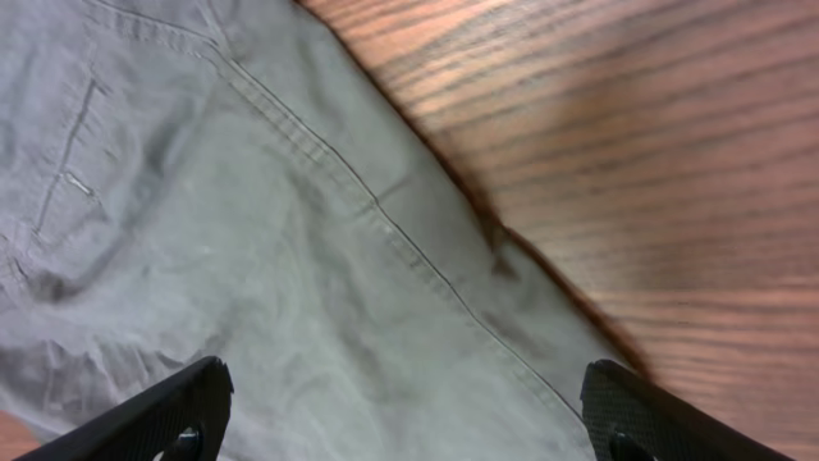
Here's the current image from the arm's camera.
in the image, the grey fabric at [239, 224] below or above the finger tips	above
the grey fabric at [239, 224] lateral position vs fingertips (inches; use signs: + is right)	-3.7
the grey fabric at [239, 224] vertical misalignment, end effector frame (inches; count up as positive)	-0.9
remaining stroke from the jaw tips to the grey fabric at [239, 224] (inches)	5.6
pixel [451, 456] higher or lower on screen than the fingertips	lower
